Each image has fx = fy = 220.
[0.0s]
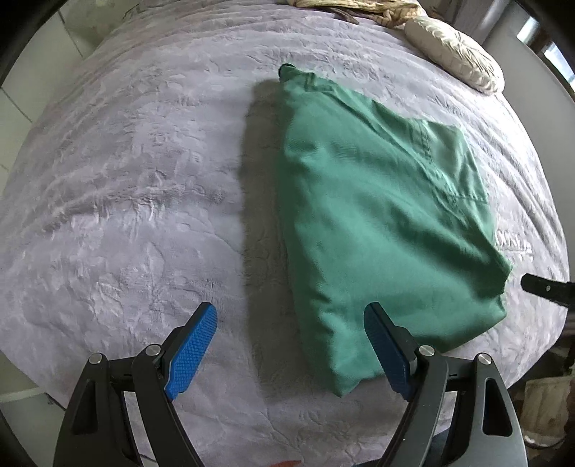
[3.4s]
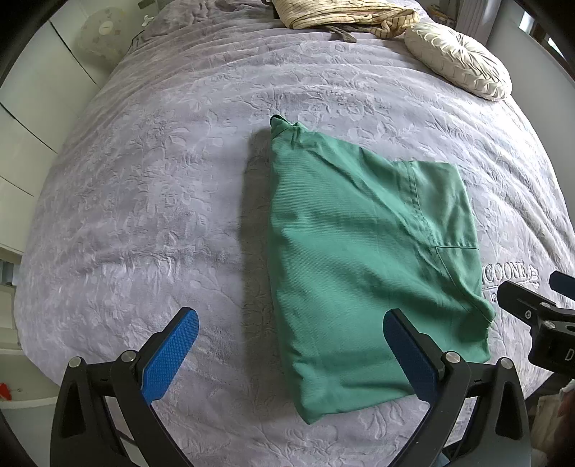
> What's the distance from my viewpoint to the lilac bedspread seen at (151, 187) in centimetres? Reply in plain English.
The lilac bedspread seen at (151, 187) is at a depth of 31.3 cm.
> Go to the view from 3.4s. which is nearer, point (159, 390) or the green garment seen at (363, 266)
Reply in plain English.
Out of point (159, 390) and the green garment seen at (363, 266), closest to the camera is point (159, 390).
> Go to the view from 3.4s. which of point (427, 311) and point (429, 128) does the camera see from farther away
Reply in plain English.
Out of point (427, 311) and point (429, 128), the one further from the camera is point (429, 128).
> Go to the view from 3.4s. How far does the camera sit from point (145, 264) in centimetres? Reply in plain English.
The range from the camera to point (145, 264) is 28.2 cm.
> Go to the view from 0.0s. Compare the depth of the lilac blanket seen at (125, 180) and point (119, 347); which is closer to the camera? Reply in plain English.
The nearer to the camera, of the lilac blanket seen at (125, 180) and point (119, 347), is point (119, 347).
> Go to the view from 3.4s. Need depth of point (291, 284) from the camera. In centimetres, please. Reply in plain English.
The picture puts point (291, 284) at a depth of 21.0 cm.
